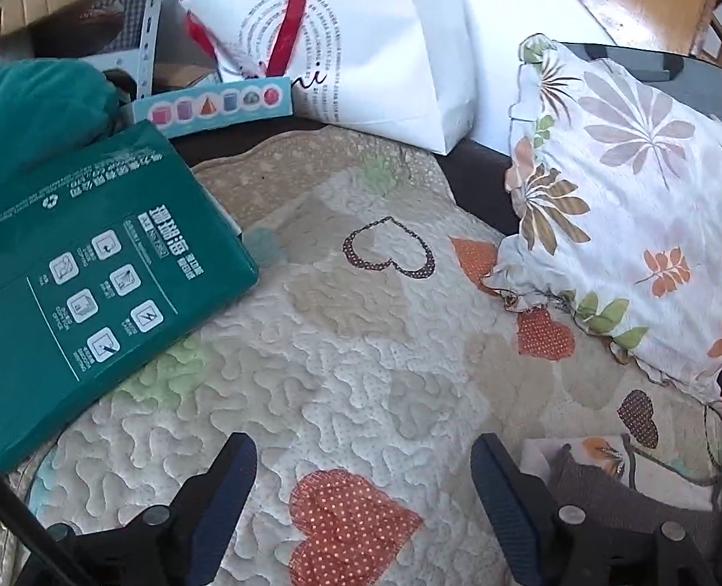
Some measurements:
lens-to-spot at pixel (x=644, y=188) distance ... 363 millimetres.
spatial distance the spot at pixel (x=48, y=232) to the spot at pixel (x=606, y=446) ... 517 millimetres.
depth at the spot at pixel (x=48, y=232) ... 212 millimetres.
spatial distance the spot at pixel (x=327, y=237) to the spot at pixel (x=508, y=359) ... 234 millimetres.
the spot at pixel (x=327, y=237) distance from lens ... 420 millimetres.
